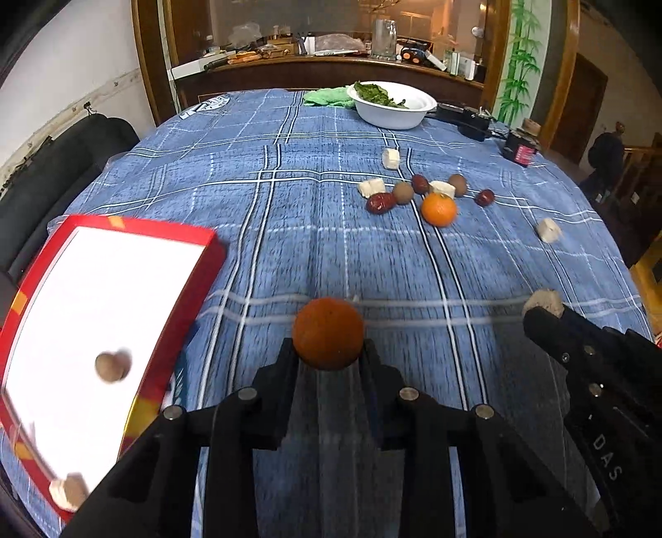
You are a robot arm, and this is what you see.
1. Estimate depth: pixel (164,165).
26.5 cm
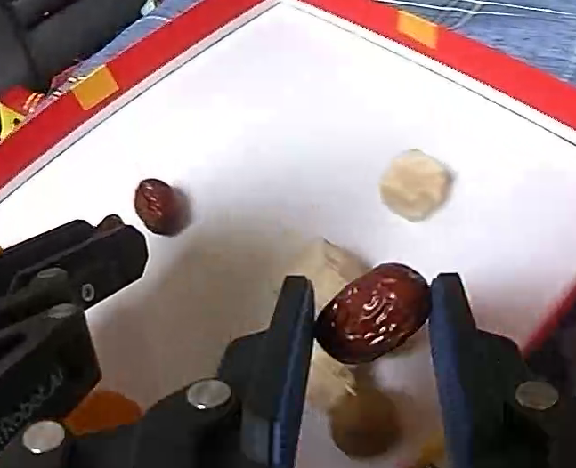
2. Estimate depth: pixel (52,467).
6.8 cm
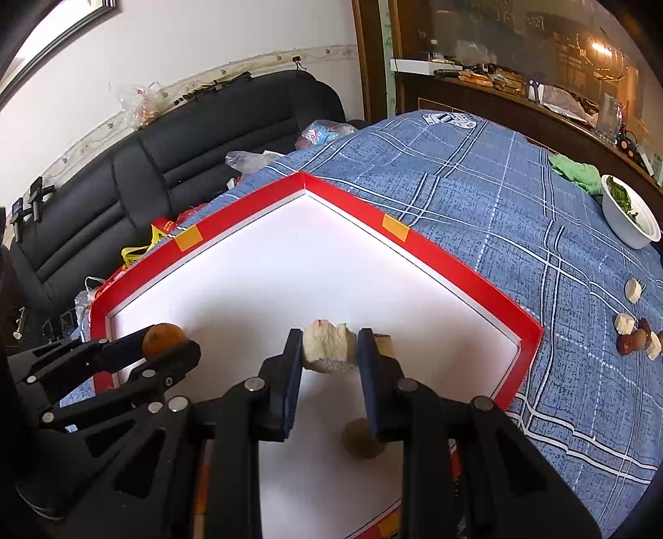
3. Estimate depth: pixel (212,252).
22.1 cm
